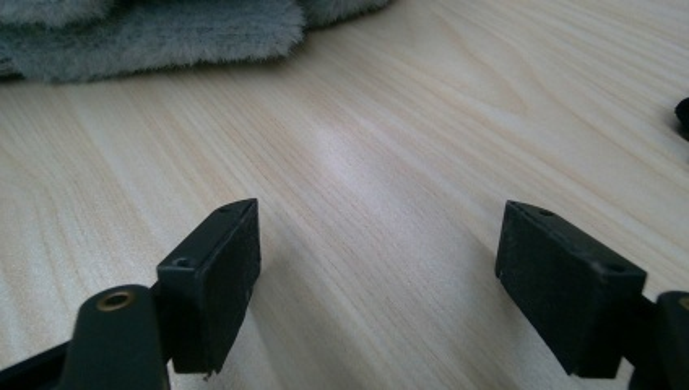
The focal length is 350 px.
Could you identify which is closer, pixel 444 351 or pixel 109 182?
pixel 444 351

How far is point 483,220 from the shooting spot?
115 millimetres

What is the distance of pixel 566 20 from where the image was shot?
0.16m

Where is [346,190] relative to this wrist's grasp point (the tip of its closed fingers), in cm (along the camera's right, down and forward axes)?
(-0.8, -0.8, 0.8)

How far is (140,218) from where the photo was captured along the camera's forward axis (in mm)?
117

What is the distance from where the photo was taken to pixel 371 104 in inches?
5.49

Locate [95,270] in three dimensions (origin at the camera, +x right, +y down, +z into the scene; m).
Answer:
(-0.077, 0.024, 0.109)

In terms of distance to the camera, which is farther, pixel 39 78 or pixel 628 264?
pixel 39 78

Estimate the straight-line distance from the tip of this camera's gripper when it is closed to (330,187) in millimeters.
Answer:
19

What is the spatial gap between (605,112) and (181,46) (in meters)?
0.17

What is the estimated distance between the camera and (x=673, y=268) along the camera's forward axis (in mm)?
106

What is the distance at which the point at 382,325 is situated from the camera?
3.92 inches

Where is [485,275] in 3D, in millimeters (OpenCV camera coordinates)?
(42, 24, 106)

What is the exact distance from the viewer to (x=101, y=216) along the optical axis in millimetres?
118

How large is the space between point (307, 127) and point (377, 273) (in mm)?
62

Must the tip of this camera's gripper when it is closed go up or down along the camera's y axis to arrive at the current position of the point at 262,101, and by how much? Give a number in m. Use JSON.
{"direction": "up", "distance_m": 0.044}

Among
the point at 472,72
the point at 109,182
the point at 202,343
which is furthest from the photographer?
the point at 472,72

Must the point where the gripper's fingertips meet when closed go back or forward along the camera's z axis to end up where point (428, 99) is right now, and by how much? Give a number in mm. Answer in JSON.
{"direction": "forward", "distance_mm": 28}

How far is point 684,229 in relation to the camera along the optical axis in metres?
0.11

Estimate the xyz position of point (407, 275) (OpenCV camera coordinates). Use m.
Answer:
(0.019, 0.024, 0.106)

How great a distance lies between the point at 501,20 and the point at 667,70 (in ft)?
0.23

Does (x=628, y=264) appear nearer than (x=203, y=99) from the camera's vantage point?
Yes

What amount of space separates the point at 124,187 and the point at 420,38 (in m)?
0.14

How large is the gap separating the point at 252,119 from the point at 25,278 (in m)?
0.09

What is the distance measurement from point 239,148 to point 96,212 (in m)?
0.05

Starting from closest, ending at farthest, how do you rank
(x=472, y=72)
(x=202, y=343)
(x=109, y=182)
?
(x=202, y=343)
(x=109, y=182)
(x=472, y=72)

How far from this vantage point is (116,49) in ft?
0.46
